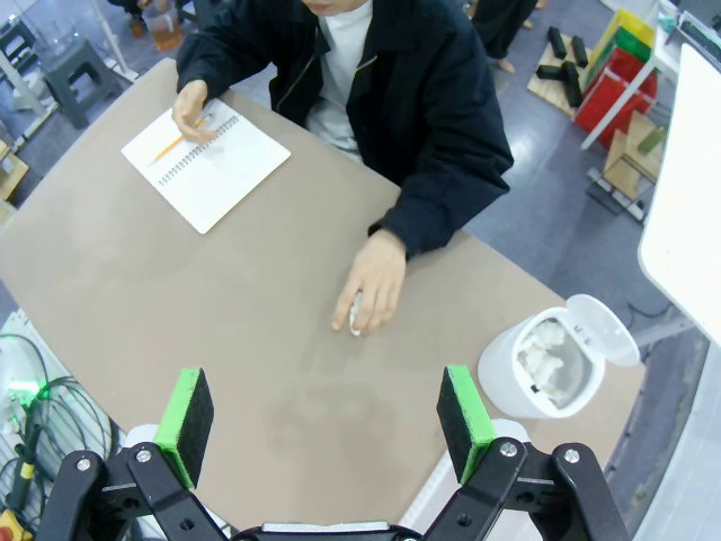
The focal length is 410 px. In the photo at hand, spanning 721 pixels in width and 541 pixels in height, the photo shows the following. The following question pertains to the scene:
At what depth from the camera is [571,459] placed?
8.7 cm

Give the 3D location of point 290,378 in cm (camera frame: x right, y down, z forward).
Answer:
(-10.3, 14.3, 58.6)

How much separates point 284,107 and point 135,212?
0.412 metres

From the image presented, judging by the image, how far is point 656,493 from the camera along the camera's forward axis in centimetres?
128.4

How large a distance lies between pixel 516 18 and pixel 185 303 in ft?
6.572

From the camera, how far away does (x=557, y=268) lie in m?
1.646

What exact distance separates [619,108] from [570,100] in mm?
494

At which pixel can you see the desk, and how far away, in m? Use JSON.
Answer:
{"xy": [170, 292], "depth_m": 0.614}

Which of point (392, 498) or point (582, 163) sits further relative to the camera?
point (582, 163)

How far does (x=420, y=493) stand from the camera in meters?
0.540

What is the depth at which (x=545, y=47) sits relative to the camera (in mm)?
2133

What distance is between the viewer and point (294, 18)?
63.8 centimetres

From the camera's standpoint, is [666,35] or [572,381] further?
[666,35]

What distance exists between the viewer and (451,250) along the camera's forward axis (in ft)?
2.172

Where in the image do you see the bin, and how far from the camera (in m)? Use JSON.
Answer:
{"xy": [507, 379], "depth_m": 0.499}

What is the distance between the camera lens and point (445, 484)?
54.8 cm

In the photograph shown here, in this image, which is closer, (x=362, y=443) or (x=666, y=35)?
(x=362, y=443)

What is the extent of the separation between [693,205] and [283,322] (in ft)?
3.221

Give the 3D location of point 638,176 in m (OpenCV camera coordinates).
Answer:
(1.336, -0.499, 1.617)
